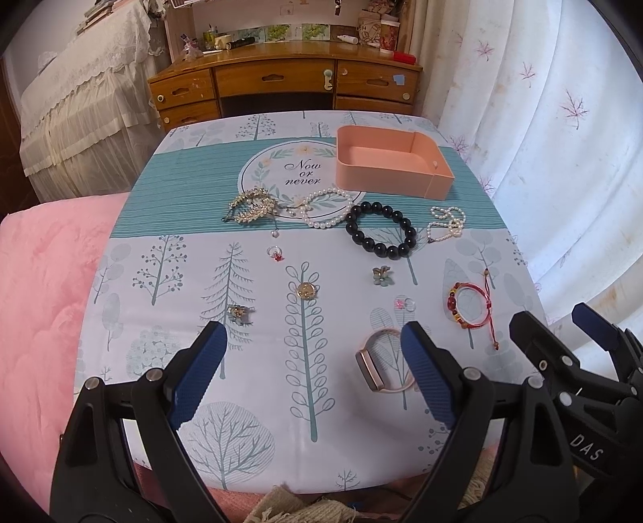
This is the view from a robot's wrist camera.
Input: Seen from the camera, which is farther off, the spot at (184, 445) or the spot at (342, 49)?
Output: The spot at (342, 49) is more distant.
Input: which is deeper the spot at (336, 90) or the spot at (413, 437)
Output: The spot at (336, 90) sits farther back.
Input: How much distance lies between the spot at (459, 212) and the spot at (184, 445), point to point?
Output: Roughly 47.4 cm.
